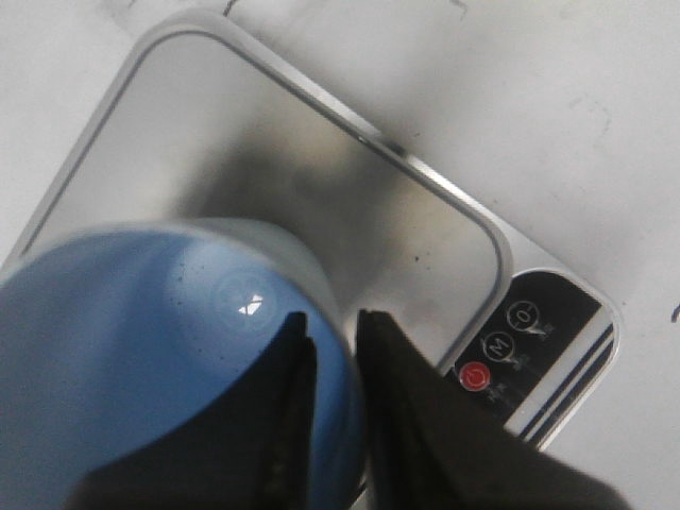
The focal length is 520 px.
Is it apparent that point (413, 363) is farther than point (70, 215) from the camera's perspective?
No

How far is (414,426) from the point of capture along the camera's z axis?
0.244 feet

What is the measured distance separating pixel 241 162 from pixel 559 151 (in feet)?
0.40

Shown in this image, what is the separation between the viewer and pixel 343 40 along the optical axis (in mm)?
202

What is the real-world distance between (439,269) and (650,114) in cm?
10.5

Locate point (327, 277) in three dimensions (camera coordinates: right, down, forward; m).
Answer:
(-0.004, 0.016, 0.177)

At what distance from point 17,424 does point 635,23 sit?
23.6 centimetres

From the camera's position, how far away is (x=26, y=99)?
20.8 centimetres

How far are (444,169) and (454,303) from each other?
2.22 inches

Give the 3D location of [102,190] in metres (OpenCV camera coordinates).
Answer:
(-0.079, -0.014, 0.174)

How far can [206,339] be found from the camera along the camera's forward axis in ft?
0.61

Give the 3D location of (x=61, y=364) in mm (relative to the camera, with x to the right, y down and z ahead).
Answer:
(-75, 36, 141)

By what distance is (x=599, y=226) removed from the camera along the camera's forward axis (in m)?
0.21

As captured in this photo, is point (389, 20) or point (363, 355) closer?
point (363, 355)

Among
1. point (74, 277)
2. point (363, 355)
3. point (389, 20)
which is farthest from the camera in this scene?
point (389, 20)

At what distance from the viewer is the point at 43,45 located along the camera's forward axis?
20.5cm

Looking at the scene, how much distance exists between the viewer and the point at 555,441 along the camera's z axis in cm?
21.8

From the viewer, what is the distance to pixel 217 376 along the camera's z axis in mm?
183

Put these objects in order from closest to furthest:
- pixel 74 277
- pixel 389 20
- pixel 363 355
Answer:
1. pixel 363 355
2. pixel 74 277
3. pixel 389 20

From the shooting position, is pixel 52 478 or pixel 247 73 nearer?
pixel 52 478

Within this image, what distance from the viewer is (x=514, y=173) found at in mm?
205

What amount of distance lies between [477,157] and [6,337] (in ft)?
0.54

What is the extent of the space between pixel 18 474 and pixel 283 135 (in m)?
0.12
